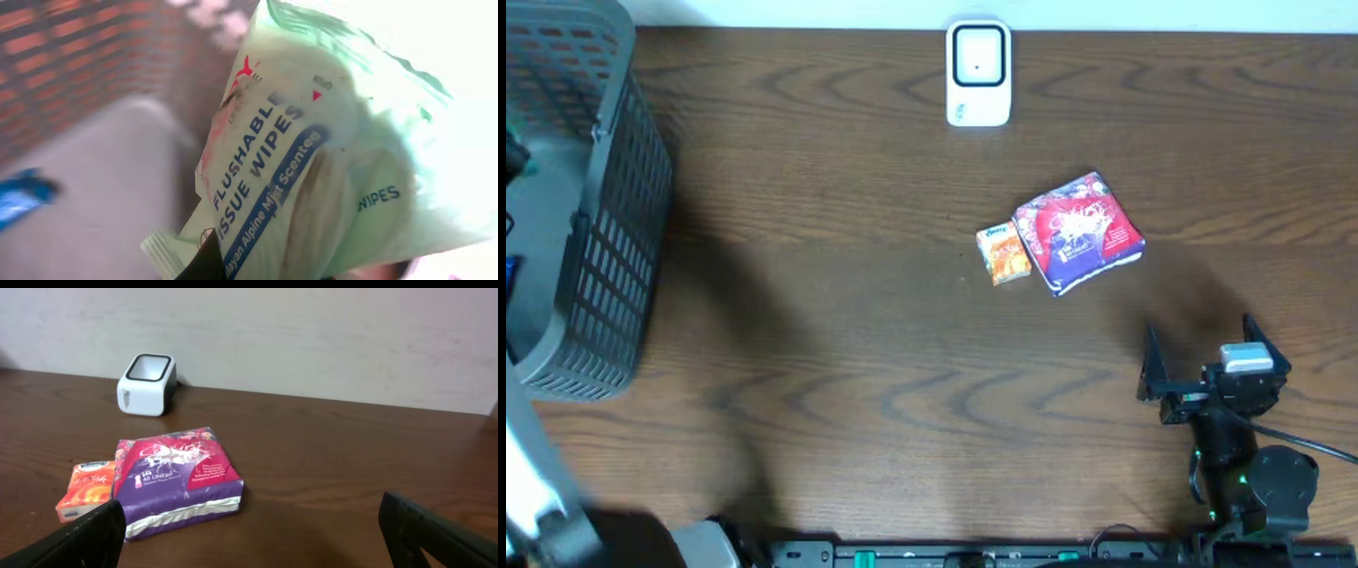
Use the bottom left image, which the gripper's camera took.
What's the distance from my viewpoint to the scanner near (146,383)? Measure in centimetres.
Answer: 45.7 cm
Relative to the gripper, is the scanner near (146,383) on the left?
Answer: yes
